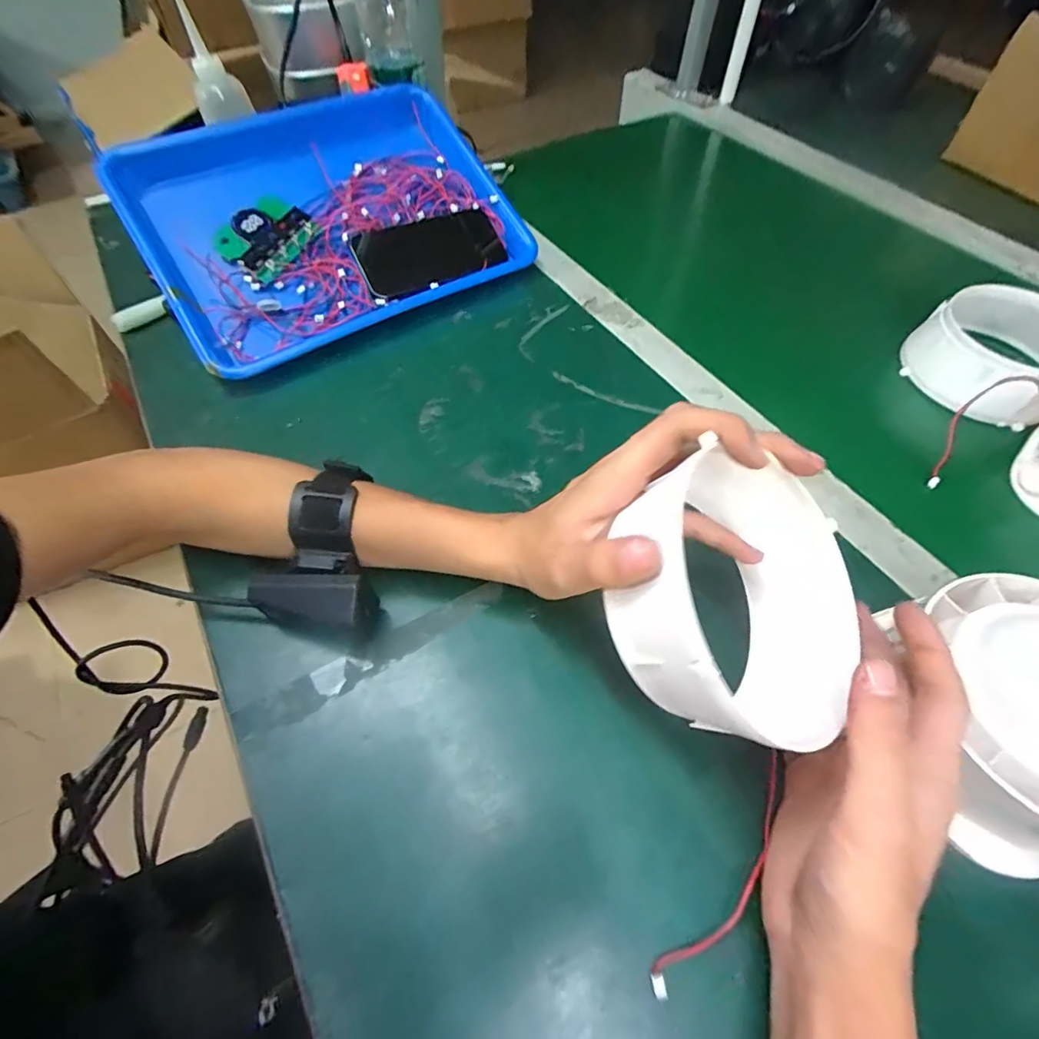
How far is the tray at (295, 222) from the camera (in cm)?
48.9
